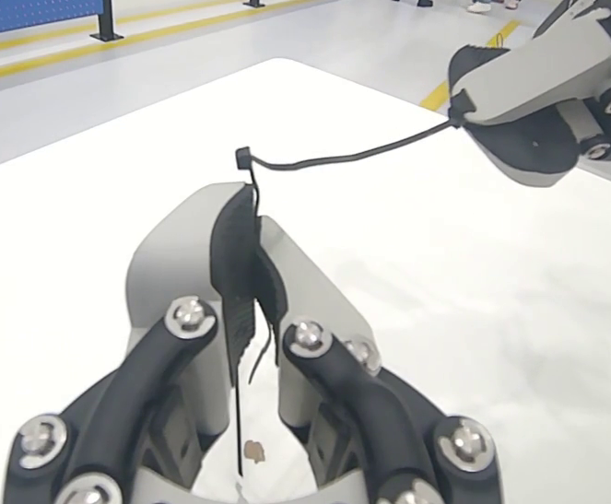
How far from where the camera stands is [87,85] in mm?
1834

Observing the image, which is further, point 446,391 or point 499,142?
point 446,391

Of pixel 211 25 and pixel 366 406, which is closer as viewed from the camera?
pixel 366 406

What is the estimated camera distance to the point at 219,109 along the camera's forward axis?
1.841ft

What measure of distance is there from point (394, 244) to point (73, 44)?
2.404m

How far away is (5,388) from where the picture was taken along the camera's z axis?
24.8 cm

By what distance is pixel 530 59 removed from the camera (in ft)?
0.678

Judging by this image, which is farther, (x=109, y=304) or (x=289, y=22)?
(x=289, y=22)

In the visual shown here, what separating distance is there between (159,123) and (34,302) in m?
0.285

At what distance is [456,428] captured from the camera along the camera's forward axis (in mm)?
81

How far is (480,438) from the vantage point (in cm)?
8.0

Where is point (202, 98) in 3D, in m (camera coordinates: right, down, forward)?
(-0.138, -0.209, 0.574)

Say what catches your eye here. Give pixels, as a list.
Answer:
- zip tie [349, 157]

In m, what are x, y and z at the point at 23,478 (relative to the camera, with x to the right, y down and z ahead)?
(-0.045, 0.037, 0.067)

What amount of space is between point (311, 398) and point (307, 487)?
0.192 meters

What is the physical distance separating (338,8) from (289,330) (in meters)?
4.096

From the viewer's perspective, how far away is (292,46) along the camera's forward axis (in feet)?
8.870

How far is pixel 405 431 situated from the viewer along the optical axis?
7.7 centimetres
